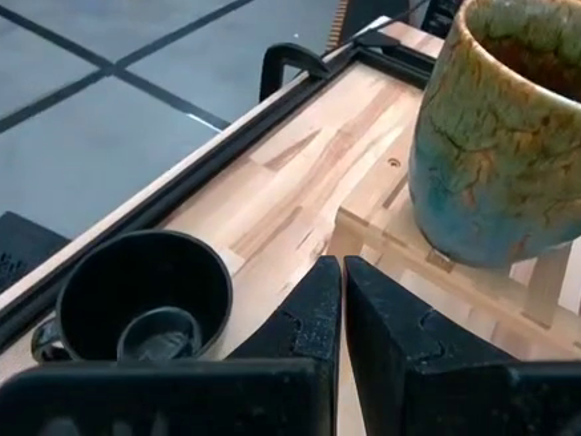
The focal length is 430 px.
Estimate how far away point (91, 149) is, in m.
1.76
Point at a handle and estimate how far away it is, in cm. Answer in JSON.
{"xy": [48, 351], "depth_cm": 29.0}
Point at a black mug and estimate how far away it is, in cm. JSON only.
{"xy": [145, 297], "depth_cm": 35.2}
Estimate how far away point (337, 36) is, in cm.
272.0
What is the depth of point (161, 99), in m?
2.05
